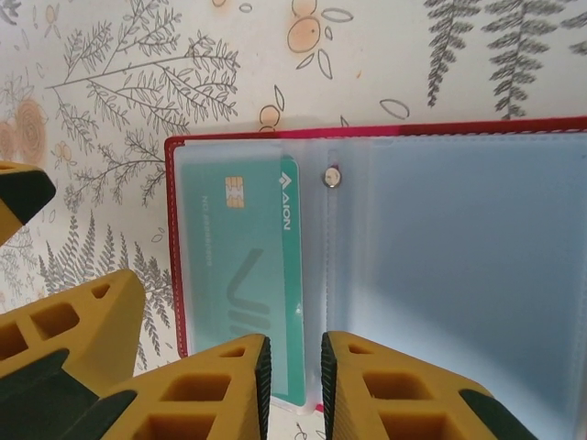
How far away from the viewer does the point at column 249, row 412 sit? about 6.0 centimetres
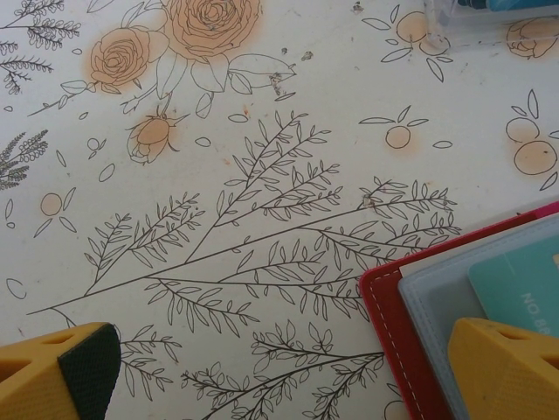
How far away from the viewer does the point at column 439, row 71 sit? about 11.9 centimetres
